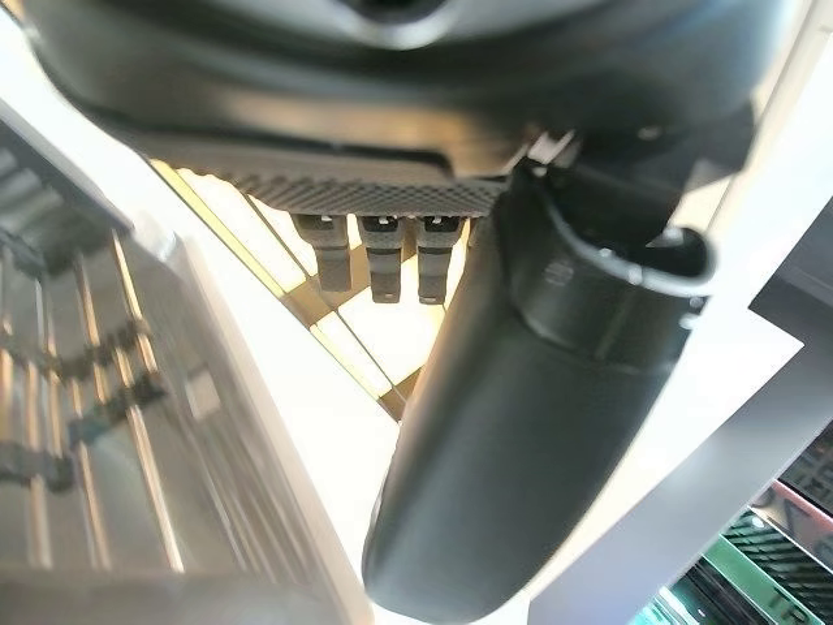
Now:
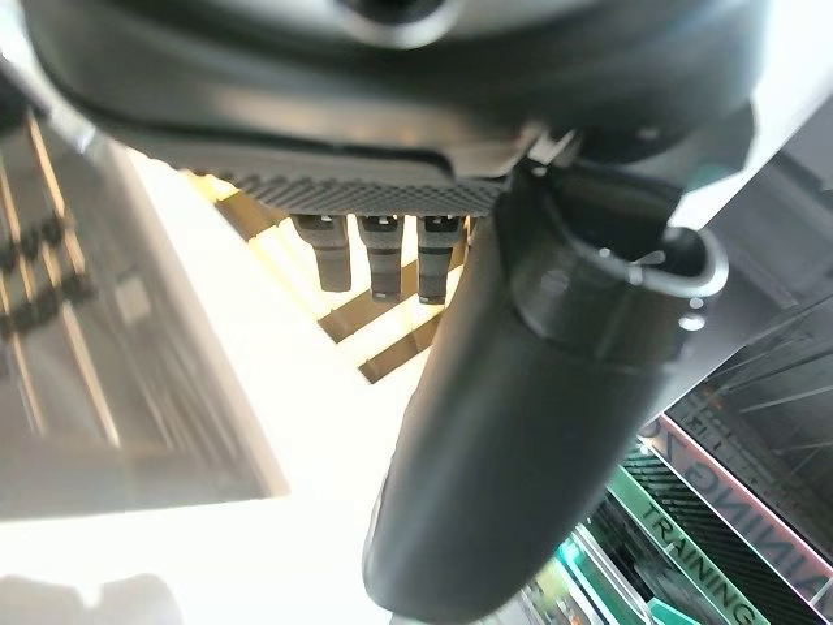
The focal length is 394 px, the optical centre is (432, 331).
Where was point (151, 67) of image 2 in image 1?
on the gripper
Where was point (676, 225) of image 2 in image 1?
on the gripper
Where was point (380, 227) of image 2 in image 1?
on the gripper
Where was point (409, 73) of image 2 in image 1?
on the gripper
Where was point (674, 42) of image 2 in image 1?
on the gripper
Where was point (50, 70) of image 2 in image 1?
on the gripper
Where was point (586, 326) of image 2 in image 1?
on the gripper
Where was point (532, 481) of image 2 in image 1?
on the gripper
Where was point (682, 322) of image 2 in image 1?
on the gripper
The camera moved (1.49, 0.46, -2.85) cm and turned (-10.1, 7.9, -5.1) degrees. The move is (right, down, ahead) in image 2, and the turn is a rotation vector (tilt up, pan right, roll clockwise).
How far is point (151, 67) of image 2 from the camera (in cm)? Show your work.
Same point in image 1: it moves with the camera, so can't triangulate
Depth ≈ 4.1 cm
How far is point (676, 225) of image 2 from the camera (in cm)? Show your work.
Same point in image 1: it moves with the camera, so can't triangulate
Depth ≈ 5.5 cm
